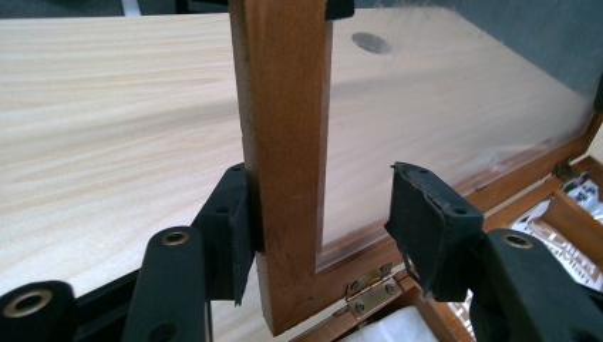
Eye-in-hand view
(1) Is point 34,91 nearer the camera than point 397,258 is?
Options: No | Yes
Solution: No
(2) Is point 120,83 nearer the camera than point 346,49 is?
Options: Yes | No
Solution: No
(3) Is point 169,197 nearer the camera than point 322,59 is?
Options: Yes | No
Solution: No
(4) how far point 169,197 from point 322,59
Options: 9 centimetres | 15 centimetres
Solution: 15 centimetres
